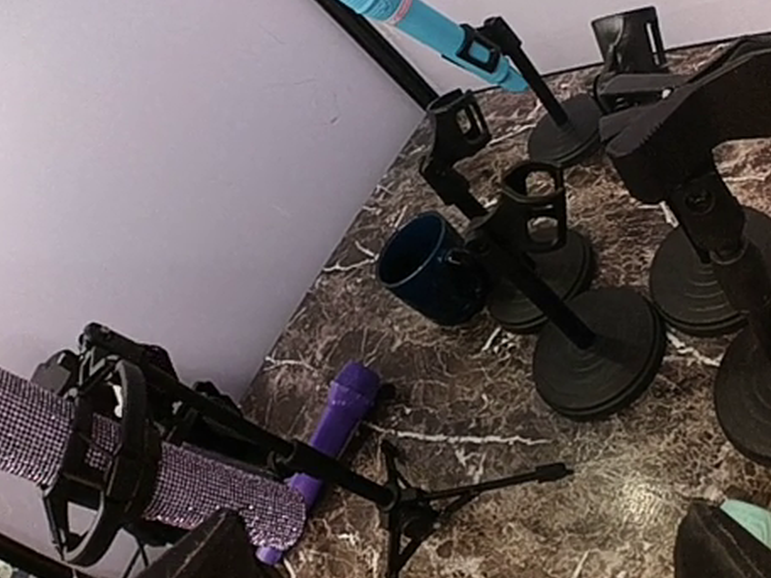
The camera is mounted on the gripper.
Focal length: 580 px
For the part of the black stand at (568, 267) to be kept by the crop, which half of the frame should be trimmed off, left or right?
left
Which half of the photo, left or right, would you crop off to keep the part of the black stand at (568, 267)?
left
